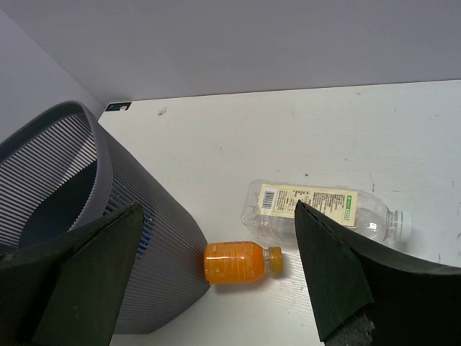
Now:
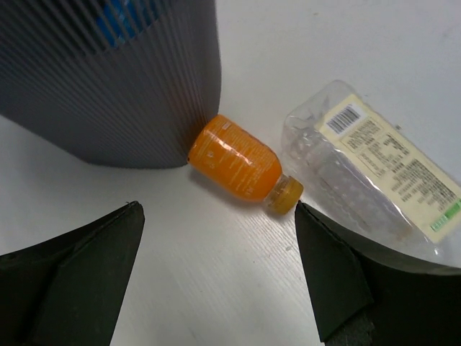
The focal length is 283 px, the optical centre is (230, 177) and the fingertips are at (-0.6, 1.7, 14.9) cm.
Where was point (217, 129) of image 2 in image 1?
[211, 253]
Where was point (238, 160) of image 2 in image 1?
[234, 261]
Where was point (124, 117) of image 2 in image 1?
[162, 284]
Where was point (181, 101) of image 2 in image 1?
[183, 254]
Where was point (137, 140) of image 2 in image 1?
[174, 292]
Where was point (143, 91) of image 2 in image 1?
[164, 264]
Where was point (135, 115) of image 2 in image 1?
[166, 279]
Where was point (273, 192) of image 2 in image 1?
[266, 263]
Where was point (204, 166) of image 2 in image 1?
[219, 278]
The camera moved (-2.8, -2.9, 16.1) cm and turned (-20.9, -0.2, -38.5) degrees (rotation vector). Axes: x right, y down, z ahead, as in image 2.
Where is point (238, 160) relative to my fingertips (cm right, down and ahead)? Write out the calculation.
In image 1: (234, 261)
Lens distortion: small
Without the rotation = (234, 261) rotated by (20.9, 0.2, 38.5) degrees = (217, 148)
Parallax in x = 217 − 238 = -21 px
Pixels from centre = 217 − 230 = -13 px
Depth = (focal length × move right − pixels from centre × move ahead) / parallax = (283 × (-2.8) − (-13) × 16.1) / (-21) = (-792.4 − (-209.3)) / (-21) = -583.1 / (-21) = 27.8 cm
Right of the camera = (x − centre x) × depth / focal length = (238 − 230) × 27.8 / 283 = 0.8 cm
Down from the camera = (y − centre y) × depth / focal length = (160 − 177) × 27.8 / 283 = -1.7 cm
From the fingertips = (right, down, depth) − fingertips = (0.8, -1.7, 27.8) − (-0.6, 1.7, 14.9) = (1.4, -3.4, 12.9) cm
If I closed now, would that point be between the fingertips? no
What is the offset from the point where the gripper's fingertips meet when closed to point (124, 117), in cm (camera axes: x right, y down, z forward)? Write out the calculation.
In image 1: (162, 284)
Lens distortion: small
Without the rotation = (162, 284) rotated by (20.9, 0.2, 38.5) degrees = (148, 122)
Parallax in x = 148 − 124 = 24 px
Pixels from centre = 148 − 230 = -82 px
Depth = (focal length × move right − pixels from centre × move ahead) / parallax = (283 × (-2.8) − (-82) × 16.1) / 24 = (-792.4 − (-1320.2)) / 24 = 527.8 / 24 = 22.0 cm
Right of the camera = (x − centre x) × depth / focal length = (124 − 230) × 22.0 / 283 = -8.2 cm
Down from the camera = (y − centre y) × depth / focal length = (117 − 177) × 22.0 / 283 = -4.7 cm
From the fingertips = (right, down, depth) − fingertips = (-8.2, -4.7, 22.0) − (-0.6, 1.7, 14.9) = (-7.6, -6.4, 7.1) cm
If I closed now, would that point be between the fingertips? no
